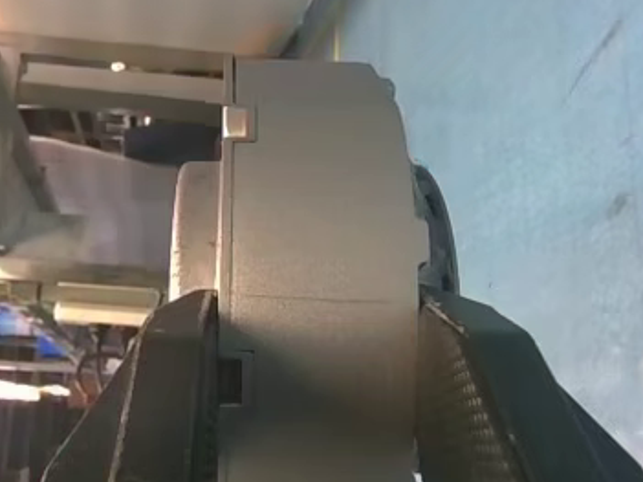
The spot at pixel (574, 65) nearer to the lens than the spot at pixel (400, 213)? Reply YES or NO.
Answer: NO.
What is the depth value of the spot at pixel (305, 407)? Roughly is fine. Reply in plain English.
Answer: Estimated at 9 cm.
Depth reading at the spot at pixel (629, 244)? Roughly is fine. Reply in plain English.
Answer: Somewhere near 27 cm.
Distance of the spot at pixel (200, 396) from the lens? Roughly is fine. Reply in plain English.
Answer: I'd say 7 cm.
